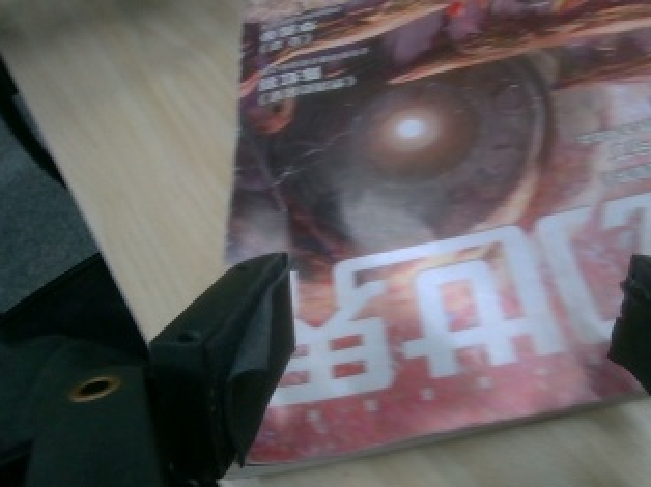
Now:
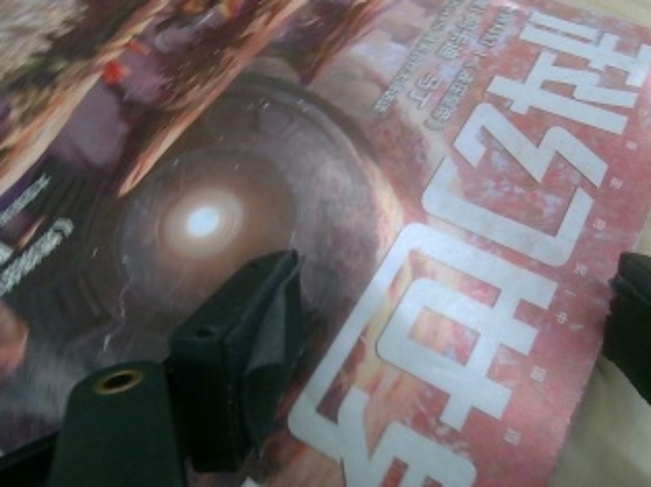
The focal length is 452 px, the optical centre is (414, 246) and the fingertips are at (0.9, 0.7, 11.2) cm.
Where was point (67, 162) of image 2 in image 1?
[384, 47]
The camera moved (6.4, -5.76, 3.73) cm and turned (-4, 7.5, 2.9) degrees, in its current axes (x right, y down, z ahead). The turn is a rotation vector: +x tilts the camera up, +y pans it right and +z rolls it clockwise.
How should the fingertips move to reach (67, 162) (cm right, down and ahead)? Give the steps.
Same point in image 1: (384, 47)
Lens distortion: small
Without the rotation = (384, 47) rotated by (4, -7.5, -2.9) degrees = (310, 7)
Shift in x = 310 − 67 = 243 px
Pixels from centre = 310 − 414 = -104 px
Depth = (focal length × move right − pixels from centre × move ahead) ÷ shift = (452 × 6.4 − (-104) × 3.73) ÷ 243 = (2892.8 − (-387.92)) ÷ 243 = 3280.72 ÷ 243 = 13.5 cm
Right of the camera = (x − centre x) × depth ÷ focal length = (67 − 414) × 13.5 ÷ 452 = -10.4 cm
Down from the camera = (y − centre y) × depth ÷ focal length = (162 − 246) × 13.5 ÷ 452 = -2.5 cm
Offset = (right, down, depth) − fingertips = (-10.4, -2.5, 13.5) − (0.9, 0.7, 11.2) = (-11.3, -3.2, 2.3) cm
Between the fingers? no
